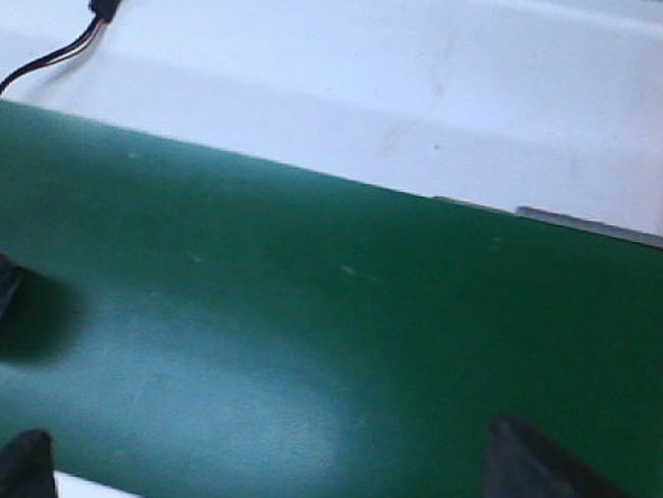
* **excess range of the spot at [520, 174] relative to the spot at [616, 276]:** 89mm
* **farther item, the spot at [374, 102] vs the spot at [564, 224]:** the spot at [374, 102]
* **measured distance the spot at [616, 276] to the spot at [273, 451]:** 149mm
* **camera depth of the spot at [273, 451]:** 280mm
